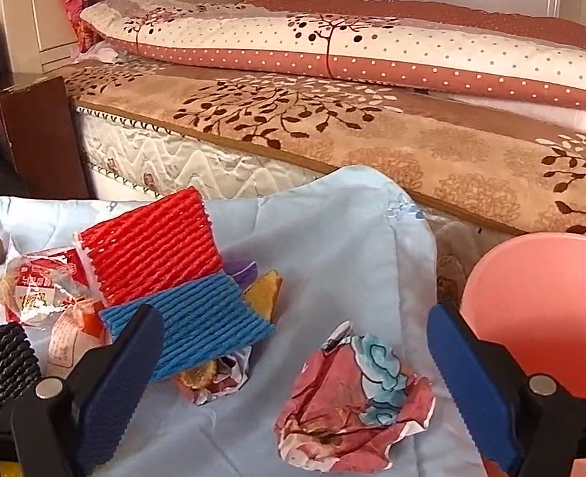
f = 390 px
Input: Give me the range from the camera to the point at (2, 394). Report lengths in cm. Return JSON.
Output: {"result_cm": 16.2}
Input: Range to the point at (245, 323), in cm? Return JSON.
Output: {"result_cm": 22.5}
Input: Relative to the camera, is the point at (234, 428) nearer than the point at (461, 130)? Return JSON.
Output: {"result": true}
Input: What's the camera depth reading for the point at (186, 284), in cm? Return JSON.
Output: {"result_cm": 23.4}
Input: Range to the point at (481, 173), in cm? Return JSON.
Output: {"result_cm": 42.9}
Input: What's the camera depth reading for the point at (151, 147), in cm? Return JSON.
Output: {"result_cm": 73.7}
